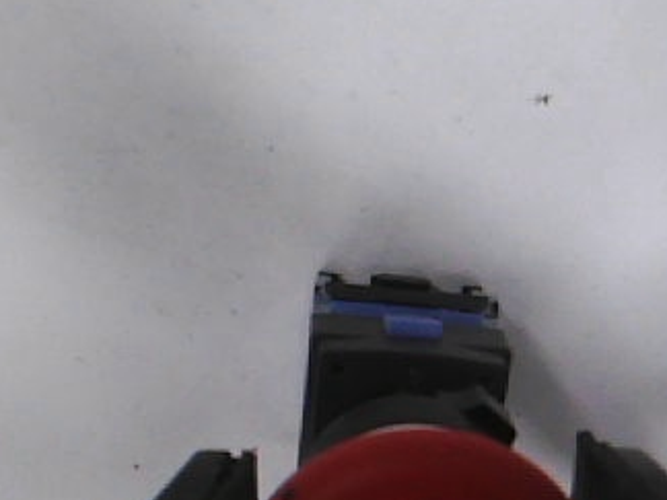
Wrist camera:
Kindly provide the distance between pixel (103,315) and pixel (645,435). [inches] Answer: 3.9
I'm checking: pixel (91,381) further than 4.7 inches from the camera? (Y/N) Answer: Y
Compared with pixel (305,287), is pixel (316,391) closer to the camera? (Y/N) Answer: Y
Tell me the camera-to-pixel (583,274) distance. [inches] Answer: 6.9
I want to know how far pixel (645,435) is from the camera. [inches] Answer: 7.2
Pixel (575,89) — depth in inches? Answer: 6.7
